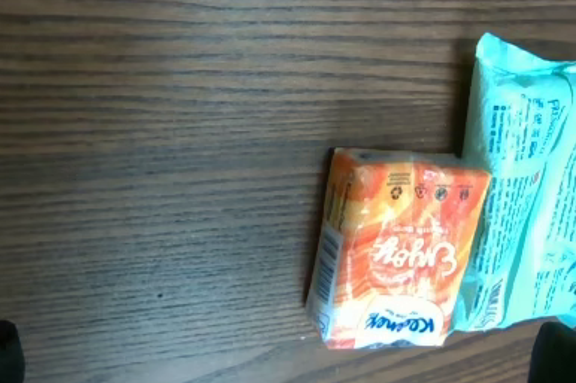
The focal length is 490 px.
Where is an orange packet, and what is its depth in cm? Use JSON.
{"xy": [403, 197], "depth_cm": 16.6}
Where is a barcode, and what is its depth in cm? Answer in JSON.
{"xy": [330, 245], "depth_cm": 17.8}
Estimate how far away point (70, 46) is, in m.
0.15
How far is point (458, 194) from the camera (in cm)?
17.0
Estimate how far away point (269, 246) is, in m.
0.19
